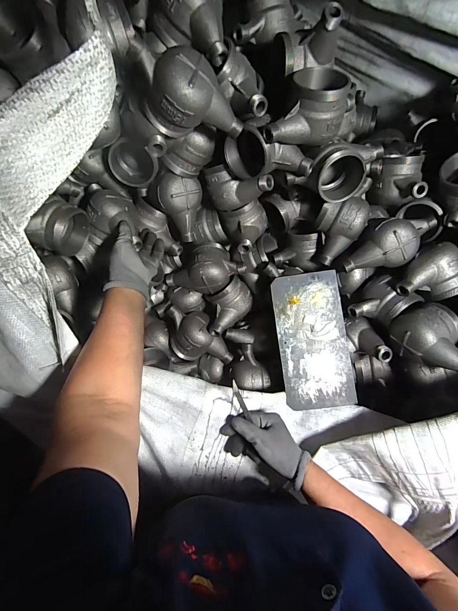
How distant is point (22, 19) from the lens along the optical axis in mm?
412

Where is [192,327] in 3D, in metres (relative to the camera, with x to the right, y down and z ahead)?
(-0.072, 0.044, 0.634)

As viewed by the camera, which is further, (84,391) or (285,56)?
(285,56)

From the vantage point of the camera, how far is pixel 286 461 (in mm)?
462

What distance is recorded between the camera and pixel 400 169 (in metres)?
0.540

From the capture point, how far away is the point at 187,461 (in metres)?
0.510

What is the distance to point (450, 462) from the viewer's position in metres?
0.427

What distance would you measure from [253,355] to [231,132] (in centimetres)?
40.3

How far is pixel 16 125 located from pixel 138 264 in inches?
8.92

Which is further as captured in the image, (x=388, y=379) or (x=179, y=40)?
(x=388, y=379)

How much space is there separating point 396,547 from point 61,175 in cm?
57.4

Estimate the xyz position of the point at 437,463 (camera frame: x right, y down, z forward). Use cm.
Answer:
(28.4, 21.4, 43.3)

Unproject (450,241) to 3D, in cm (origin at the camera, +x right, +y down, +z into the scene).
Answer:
(36.8, -10.6, 52.4)

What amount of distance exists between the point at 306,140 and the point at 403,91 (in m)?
0.545

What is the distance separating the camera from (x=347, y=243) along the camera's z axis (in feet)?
1.863

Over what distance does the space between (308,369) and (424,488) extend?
0.229 meters

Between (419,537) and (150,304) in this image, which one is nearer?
(419,537)

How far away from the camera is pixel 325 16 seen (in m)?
0.397

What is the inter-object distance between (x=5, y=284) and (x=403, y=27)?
33.71 inches

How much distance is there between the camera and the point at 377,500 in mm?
557

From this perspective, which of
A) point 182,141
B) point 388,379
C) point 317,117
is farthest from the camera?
point 388,379

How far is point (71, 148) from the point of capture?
1.053ft

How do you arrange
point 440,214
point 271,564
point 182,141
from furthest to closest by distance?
point 440,214 → point 182,141 → point 271,564
